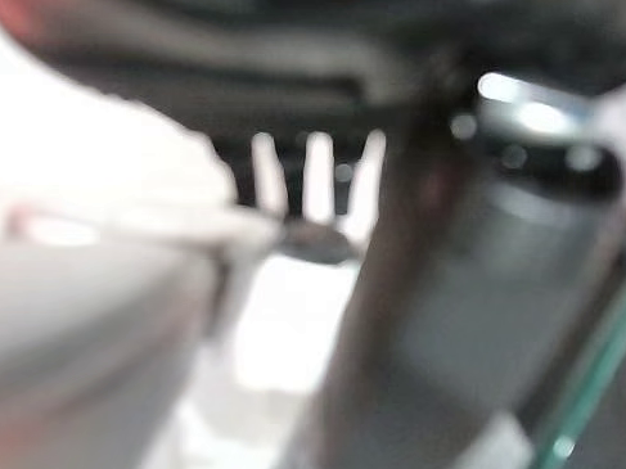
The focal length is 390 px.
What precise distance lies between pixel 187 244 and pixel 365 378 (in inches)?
4.10

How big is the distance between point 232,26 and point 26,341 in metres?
0.070

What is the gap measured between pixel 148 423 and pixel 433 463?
6.8 cm

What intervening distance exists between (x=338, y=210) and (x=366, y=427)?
0.100m

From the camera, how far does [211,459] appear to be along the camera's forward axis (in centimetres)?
43.8

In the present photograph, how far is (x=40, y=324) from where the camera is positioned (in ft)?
0.264

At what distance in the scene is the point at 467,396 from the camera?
0.062 meters

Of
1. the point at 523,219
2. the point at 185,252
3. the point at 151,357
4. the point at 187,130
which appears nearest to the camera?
the point at 523,219

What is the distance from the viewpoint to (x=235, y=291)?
0.172 meters

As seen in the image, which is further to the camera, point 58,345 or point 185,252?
point 185,252

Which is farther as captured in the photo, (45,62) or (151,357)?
(151,357)

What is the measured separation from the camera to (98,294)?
96 millimetres

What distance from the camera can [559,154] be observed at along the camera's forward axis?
0.167ft

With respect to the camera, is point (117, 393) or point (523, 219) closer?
point (523, 219)

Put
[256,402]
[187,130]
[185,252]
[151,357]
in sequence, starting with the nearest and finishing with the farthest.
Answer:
1. [187,130]
2. [151,357]
3. [185,252]
4. [256,402]

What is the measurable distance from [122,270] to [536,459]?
161mm

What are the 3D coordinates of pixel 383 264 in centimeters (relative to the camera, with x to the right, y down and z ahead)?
(1.1, 0.5, 6.1)

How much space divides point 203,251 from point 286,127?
0.328 feet

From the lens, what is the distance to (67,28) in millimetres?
45

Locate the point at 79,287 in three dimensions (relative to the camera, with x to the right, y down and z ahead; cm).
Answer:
(-5.6, 1.3, 9.5)

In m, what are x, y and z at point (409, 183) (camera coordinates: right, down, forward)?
(0.013, -0.007, 0.054)

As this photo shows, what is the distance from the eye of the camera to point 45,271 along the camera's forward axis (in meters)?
0.094

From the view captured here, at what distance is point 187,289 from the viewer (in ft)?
0.411
